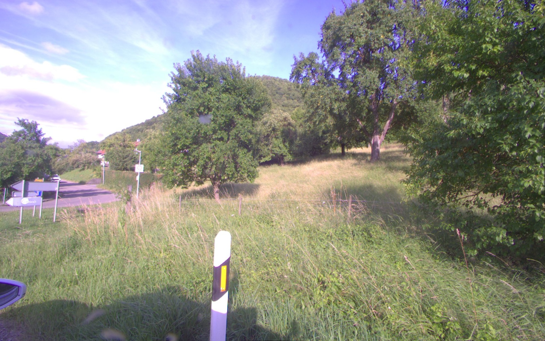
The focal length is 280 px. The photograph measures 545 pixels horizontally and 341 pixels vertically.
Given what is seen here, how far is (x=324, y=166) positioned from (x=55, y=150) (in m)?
24.7

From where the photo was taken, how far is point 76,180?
56.3 metres

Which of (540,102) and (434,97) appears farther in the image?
(434,97)

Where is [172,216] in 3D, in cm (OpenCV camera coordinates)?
(-312, 122, 866)

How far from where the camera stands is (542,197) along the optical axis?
3971 millimetres

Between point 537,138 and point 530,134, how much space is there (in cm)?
8

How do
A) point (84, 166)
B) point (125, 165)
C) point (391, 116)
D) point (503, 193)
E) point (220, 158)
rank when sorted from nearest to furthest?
point (503, 193) → point (220, 158) → point (391, 116) → point (125, 165) → point (84, 166)

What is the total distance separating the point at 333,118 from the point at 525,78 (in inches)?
1028

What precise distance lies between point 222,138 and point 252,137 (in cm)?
200

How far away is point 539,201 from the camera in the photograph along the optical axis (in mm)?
3994

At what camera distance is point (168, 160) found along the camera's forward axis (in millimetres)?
13185

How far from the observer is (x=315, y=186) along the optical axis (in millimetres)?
18437

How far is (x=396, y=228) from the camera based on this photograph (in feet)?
20.6

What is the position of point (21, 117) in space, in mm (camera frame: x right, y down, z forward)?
(-20831, -4659, 23060)

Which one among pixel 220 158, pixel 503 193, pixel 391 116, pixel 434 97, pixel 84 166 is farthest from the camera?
pixel 84 166

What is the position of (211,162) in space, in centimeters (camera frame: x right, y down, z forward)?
(-315, -65, 1432)

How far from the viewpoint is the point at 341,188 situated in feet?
54.3

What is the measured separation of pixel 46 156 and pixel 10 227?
1785 centimetres

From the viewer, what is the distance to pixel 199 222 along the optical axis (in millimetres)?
7083

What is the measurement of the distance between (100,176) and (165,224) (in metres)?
54.1

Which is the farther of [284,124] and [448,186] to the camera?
[284,124]

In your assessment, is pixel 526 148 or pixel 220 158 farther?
pixel 220 158

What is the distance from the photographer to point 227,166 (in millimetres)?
15499
